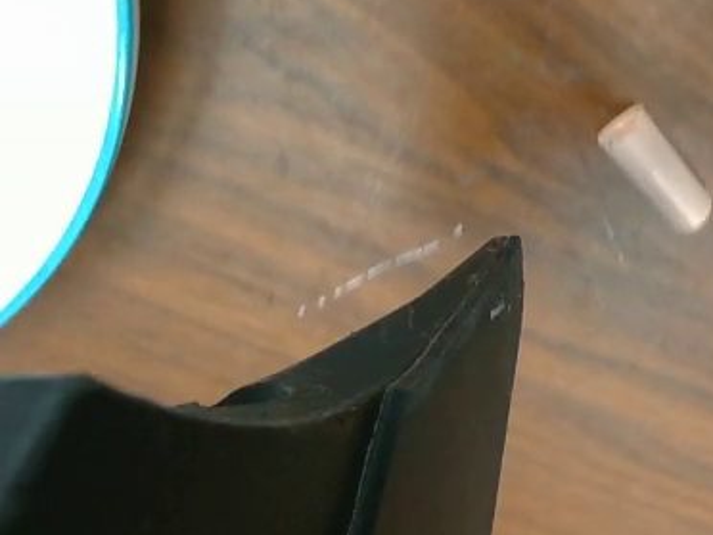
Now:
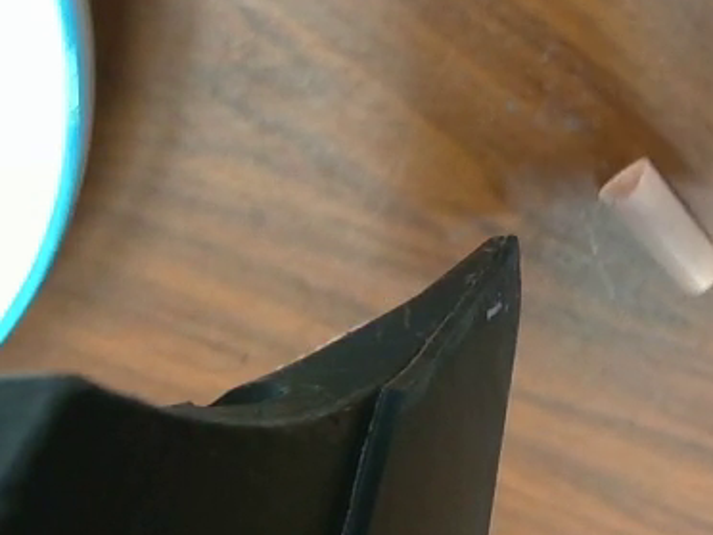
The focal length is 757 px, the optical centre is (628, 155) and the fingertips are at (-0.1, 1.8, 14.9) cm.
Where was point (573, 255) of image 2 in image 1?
[573, 197]
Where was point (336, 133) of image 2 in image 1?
[356, 81]
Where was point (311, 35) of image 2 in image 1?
out of view
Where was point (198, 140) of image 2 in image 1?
[230, 88]
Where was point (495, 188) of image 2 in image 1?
[501, 134]
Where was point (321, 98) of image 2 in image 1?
[341, 48]
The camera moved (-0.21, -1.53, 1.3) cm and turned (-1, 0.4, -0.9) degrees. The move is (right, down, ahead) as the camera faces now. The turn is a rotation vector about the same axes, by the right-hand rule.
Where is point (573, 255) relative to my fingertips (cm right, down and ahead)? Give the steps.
In image 1: (573, 197)
Lens distortion: small
Corrected for the turn = (573, 197) rotated by (1, -0.4, 0.9) degrees = (567, 183)
Parallax in y = 183 - 255 = -72 px
Pixels from centre = 183 - 155 = 28 px
Depth = (focal length * move down - pixels from centre * move ahead) / parallax = (757 * (-1.53) - 28 * 1.3) / (-72) = (-1158.21 - 36.4) / (-72) = -1194.61 / (-72) = 16.6 cm
Right of the camera = (x - centre x) * depth / focal length = (573 - 628) * 16.6 / 757 = -1.2 cm
Down from the camera = (y - centre y) * depth / focal length = (255 - 155) * 16.6 / 757 = 2.2 cm
Offset = (right, down, depth) - fingertips = (-1.2, 2.2, 16.6) - (-0.1, 1.8, 14.9) = (-1.1, 0.4, 1.7) cm
Between the fingers? maybe
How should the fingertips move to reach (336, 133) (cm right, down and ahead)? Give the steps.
In image 1: (356, 81)
Lens distortion: small
Corrected for the turn = (356, 81) rotated by (1, -0.4, 0.9) degrees = (351, 63)
Parallax in y = 63 - 133 = -70 px
Pixels from centre = 63 - 155 = -92 px
Depth = (focal length * move down - pixels from centre * move ahead) / parallax = (757 * (-1.53) - (-92) * 1.3) / (-70) = (-1158.21 - (-119.6)) / (-70) = -1038.61 / (-70) = 14.8 cm
Right of the camera = (x - centre x) * depth / focal length = (336 - 628) * 14.8 / 757 = -5.7 cm
Down from the camera = (y - centre y) * depth / focal length = (133 - 155) * 14.8 / 757 = -0.4 cm
Offset = (right, down, depth) - fingertips = (-5.7, -0.4, 14.8) - (-0.1, 1.8, 14.9) = (-5.6, -2.2, -0.1) cm
Between the fingers? no
